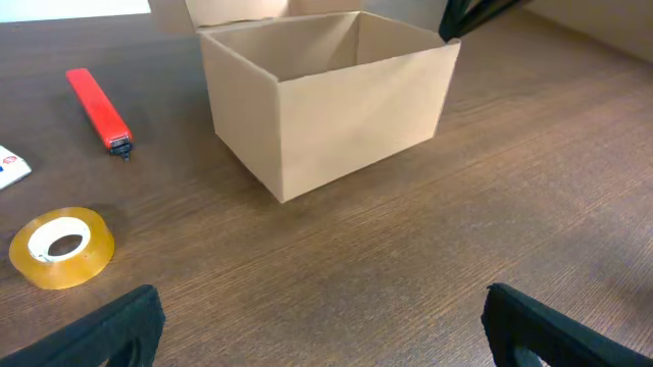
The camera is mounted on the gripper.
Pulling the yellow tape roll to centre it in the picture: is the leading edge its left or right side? Right.
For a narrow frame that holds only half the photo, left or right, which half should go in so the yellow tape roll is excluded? Right.
